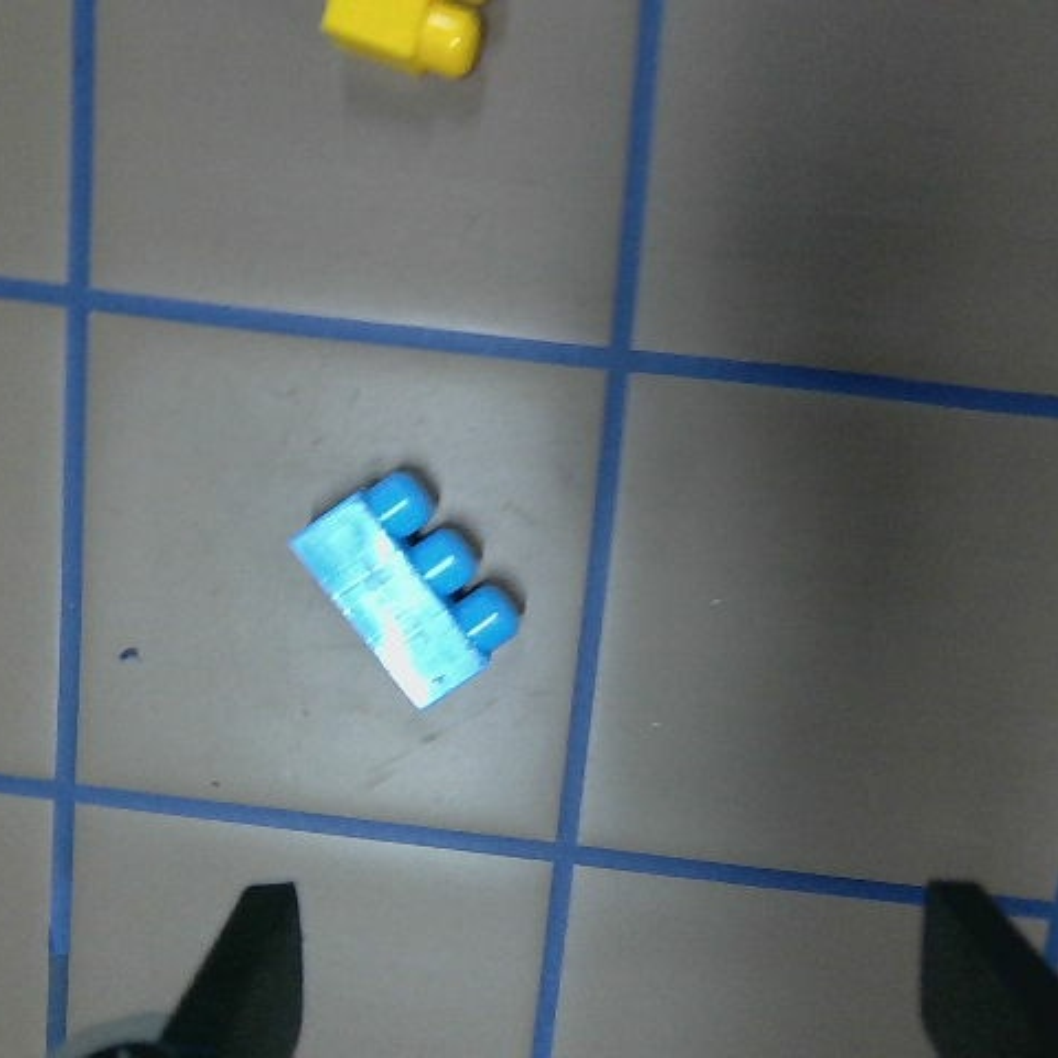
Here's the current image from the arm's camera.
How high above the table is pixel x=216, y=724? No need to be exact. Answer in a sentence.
Measured up from the table, pixel x=216, y=724 is at 0 centimeters.
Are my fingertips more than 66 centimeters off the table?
no
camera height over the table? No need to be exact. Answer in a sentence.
The lens's height over the table is 45 centimeters.
